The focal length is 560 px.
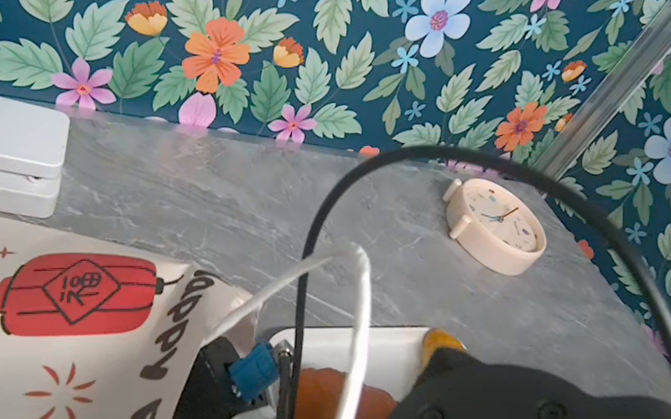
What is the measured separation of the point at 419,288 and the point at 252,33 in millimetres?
311

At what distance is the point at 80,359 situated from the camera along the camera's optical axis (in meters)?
0.189

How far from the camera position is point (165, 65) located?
578mm

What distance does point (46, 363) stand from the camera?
188 millimetres

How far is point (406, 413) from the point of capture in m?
0.132

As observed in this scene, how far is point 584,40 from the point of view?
0.792 m

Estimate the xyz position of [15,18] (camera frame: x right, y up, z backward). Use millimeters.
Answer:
(-291, 163, -494)

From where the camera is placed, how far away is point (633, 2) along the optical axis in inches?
30.47

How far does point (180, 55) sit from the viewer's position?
57.7 cm

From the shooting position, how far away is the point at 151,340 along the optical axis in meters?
0.193

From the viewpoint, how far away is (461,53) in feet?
2.381

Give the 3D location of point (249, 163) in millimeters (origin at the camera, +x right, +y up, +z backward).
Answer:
(-97, 47, -615)

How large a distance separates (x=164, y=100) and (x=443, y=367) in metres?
0.528

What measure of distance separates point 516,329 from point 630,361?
0.177 meters

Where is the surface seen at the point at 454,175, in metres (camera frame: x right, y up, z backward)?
(0.168, 0.046, -0.820)

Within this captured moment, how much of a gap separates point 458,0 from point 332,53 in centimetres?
16.4

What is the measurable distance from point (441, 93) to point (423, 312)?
0.308 meters
